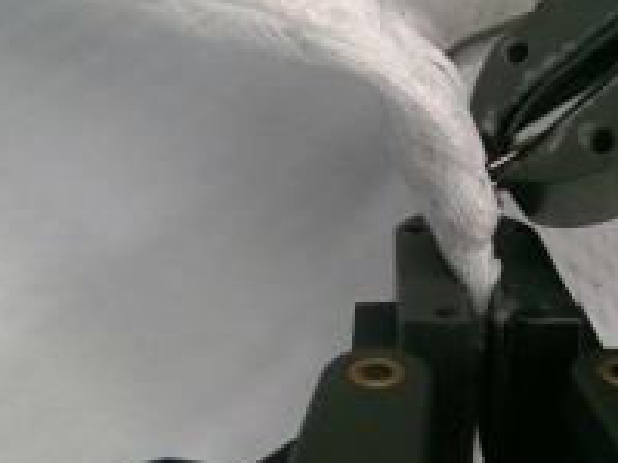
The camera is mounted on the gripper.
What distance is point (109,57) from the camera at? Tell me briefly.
Approximately 13.6 cm.

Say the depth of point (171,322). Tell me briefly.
It's roughly 12.4 cm from the lens.

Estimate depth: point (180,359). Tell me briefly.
Point (180,359) sits about 12.2 cm away.

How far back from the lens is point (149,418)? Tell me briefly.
It's roughly 11.8 cm from the lens.

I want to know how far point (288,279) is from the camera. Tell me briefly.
Roughly 13.0 cm.

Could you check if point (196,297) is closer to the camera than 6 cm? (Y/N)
N

